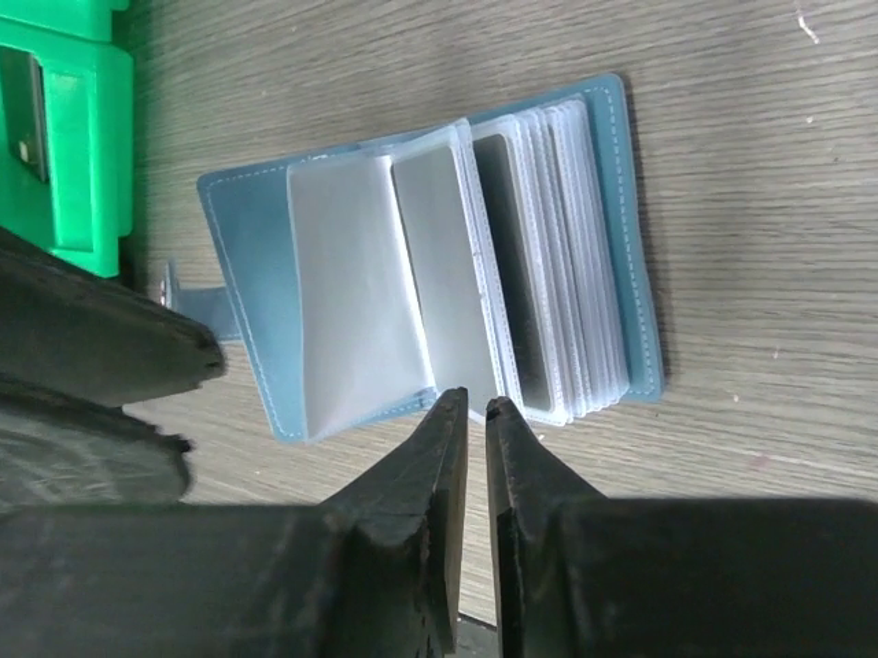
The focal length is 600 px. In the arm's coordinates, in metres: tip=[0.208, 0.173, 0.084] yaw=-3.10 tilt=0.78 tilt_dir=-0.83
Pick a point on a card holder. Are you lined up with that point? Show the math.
Card holder: at (354, 267)
Going straight down, the gripper lands at: (547, 362)
Offset right in the picture ≈ -0.073 m
Offset up in the picture ≈ 0.023 m
Picture right, in the arm's axes = (cos(yaw), sin(yaw)) = (cos(-3.10), sin(-3.10)) = (-0.999, -0.042)
Picture up, in the arm's axes = (-sin(yaw), cos(yaw)) = (0.042, -0.999)
Move = offset right × picture right + offset up × picture up = -0.073 × (-0.999, -0.042) + 0.023 × (0.042, -0.999) = (0.074, -0.020) m
Target = tip + move = (0.208, 0.173) + (0.074, -0.020) = (0.282, 0.153) m
Length of the move = √(0.074² + (-0.020)²) = 0.077 m
Lined up (within 0.02 m)? 0.077 ≥ 0.02, so no
